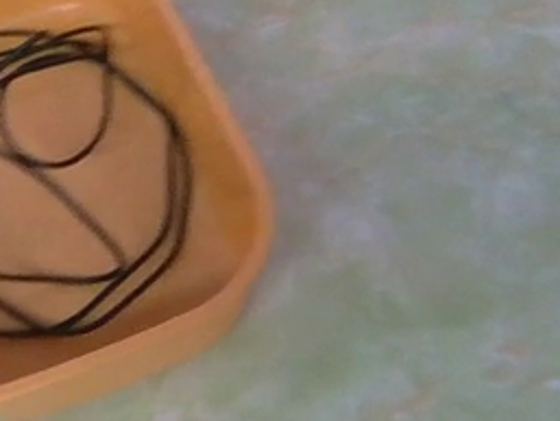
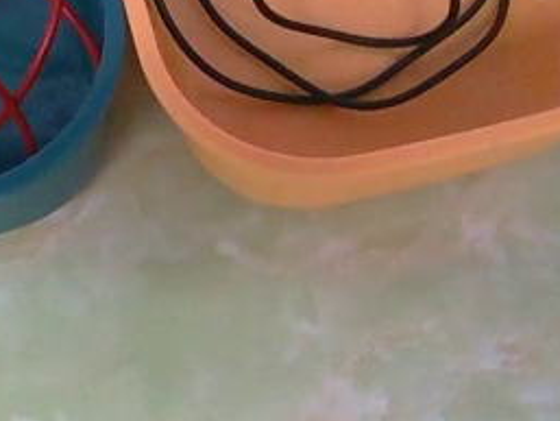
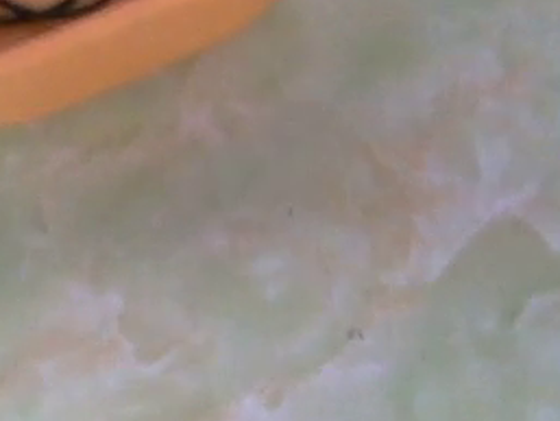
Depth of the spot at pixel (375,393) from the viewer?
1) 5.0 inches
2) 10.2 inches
2
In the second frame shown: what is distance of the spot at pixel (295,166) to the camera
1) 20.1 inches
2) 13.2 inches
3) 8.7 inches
3
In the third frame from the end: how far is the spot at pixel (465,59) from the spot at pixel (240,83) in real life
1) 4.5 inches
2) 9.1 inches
1
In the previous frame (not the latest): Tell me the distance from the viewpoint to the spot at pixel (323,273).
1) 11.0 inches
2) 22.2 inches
1
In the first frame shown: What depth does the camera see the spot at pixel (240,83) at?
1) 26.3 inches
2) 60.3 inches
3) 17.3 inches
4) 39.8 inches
3
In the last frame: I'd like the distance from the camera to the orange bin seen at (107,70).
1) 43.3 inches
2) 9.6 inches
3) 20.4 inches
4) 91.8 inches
2
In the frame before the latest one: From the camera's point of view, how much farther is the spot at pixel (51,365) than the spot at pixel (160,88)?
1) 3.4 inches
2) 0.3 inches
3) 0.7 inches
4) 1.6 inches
4
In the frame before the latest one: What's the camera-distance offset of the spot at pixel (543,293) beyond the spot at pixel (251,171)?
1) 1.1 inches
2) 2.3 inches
2
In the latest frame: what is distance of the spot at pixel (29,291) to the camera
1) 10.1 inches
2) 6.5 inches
1
